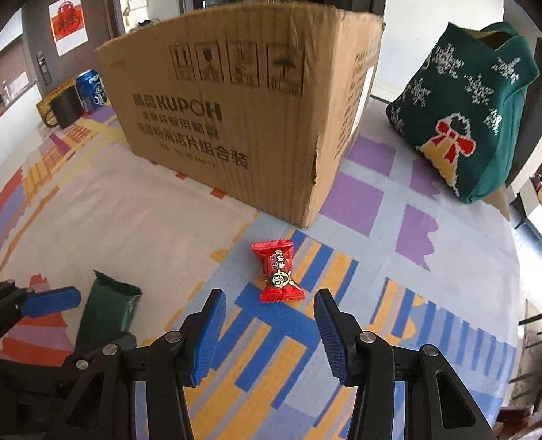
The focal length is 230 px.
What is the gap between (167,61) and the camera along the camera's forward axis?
0.101m

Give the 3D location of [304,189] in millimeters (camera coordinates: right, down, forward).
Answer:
(20, -18, 135)

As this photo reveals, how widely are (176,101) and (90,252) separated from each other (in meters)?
0.156

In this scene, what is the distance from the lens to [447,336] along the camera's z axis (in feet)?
0.386

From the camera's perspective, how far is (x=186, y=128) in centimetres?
14.7

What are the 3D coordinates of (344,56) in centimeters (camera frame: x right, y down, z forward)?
(3.1, -7.0, 7.3)

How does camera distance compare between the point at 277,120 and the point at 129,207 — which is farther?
the point at 129,207

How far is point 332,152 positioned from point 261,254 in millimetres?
80

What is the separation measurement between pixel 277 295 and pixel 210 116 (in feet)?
0.392

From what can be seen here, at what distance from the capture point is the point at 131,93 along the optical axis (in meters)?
0.142

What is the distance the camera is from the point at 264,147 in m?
0.124

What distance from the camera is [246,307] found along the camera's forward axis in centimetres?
14.0

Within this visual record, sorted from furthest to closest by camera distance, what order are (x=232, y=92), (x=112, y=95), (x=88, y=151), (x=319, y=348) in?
(x=88, y=151) > (x=112, y=95) > (x=319, y=348) > (x=232, y=92)

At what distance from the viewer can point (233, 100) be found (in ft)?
0.350

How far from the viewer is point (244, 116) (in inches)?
4.44

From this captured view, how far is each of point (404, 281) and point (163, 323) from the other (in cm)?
18.1

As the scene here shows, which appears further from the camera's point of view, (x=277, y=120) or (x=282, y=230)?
(x=282, y=230)

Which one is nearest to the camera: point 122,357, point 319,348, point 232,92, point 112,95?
point 122,357

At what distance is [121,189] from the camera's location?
205 millimetres

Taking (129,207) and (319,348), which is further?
(129,207)

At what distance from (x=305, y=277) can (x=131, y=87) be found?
0.673 feet

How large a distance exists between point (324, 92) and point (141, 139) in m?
0.197

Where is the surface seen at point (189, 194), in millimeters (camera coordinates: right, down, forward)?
(-76, -24, 198)
